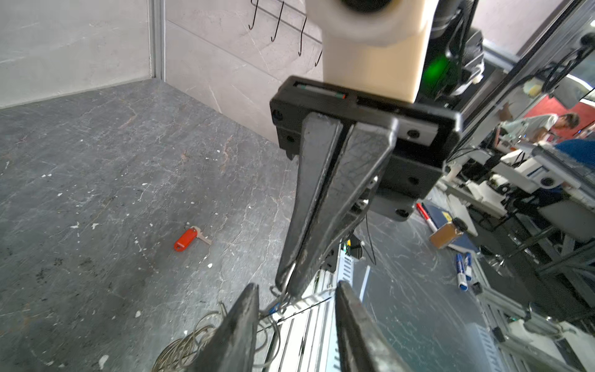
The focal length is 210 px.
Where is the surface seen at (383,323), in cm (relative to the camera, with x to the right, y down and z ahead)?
(17.7, 28.3, 42.6)

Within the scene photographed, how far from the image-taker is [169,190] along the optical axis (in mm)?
460

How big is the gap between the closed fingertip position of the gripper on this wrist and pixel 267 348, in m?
0.316

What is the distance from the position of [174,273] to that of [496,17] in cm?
86.1

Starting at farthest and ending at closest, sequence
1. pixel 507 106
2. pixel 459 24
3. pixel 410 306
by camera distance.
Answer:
pixel 507 106, pixel 410 306, pixel 459 24

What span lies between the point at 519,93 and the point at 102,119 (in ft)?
3.435

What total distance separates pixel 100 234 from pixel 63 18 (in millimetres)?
522

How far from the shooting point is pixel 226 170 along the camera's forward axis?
56.9 cm

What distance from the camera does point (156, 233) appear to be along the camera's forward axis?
0.387 m

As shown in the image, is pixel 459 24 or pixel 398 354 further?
pixel 398 354

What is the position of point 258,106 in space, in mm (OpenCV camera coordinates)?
(-145, -244, 776)

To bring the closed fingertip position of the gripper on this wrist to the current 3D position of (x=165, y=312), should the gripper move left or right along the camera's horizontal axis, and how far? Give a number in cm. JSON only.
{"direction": "left", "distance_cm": 19.7}

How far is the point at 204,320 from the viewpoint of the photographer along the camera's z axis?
323 millimetres

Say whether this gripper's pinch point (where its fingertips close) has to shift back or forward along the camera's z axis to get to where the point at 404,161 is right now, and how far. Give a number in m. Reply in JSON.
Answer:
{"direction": "forward", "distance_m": 0.021}

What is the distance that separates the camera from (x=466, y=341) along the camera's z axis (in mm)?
470

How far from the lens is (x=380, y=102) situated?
0.365ft

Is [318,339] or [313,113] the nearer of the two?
[313,113]

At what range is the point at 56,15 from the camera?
0.485 meters

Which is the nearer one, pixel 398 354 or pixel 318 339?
pixel 318 339

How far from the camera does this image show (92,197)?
38.7 cm

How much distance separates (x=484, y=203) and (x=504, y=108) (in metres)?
0.685

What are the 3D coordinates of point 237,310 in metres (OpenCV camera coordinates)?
(-0.023, 0.048, 0.079)

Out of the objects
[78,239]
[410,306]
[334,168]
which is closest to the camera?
[334,168]

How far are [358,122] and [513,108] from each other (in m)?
0.683

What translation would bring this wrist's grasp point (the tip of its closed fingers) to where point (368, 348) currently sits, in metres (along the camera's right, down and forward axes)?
(0.022, -0.002, -0.031)

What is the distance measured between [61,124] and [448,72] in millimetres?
732

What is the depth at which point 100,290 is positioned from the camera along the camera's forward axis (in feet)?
0.989
